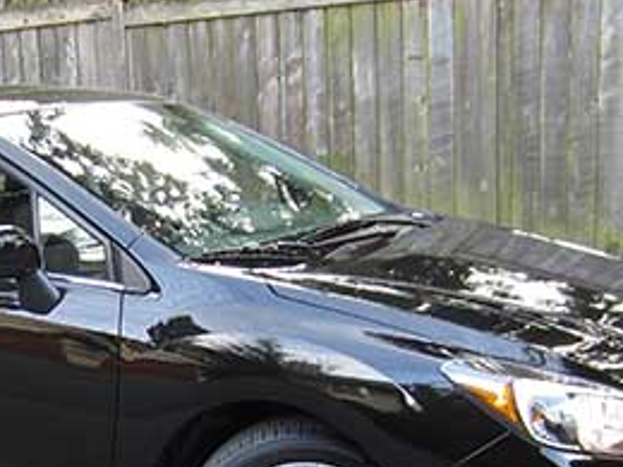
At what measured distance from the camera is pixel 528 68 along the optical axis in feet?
22.5

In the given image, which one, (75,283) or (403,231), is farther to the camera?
(403,231)

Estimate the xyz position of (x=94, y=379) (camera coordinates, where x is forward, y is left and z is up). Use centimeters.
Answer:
(337, 65, -44)

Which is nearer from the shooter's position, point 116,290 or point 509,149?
point 116,290

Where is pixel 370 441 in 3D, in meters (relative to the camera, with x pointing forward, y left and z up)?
(3.11, -0.15, -0.56)

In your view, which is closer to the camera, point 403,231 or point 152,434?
point 152,434

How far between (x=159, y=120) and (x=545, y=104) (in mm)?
3105

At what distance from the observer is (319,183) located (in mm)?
4533

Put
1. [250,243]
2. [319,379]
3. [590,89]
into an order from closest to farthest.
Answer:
1. [319,379]
2. [250,243]
3. [590,89]

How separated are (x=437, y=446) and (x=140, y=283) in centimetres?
99

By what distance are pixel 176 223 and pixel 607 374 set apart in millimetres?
1374

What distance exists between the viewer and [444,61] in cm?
698

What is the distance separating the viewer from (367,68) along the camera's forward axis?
7196mm

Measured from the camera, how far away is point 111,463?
3.40m

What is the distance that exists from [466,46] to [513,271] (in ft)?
11.1

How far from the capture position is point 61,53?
7963 millimetres

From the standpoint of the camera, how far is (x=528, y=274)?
3755 millimetres

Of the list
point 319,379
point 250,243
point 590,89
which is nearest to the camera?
point 319,379

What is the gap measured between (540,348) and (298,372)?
630 mm

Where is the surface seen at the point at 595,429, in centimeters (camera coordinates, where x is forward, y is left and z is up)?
(306, -70, -50)

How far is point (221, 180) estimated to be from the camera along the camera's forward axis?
13.7 feet

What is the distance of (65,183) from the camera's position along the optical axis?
3.63 meters

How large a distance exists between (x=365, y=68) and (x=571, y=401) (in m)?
4.40
